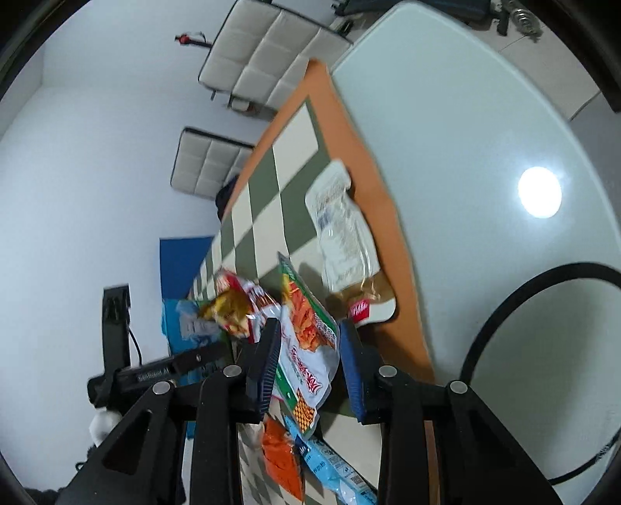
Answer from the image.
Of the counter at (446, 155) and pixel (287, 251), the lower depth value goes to the counter at (446, 155).
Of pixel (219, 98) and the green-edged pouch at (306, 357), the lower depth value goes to the green-edged pouch at (306, 357).
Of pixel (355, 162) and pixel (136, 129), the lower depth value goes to pixel (355, 162).
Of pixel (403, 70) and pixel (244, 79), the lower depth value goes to pixel (403, 70).
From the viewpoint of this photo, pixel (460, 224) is 89 millimetres away.
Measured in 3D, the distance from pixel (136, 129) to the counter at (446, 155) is 1650 millimetres.
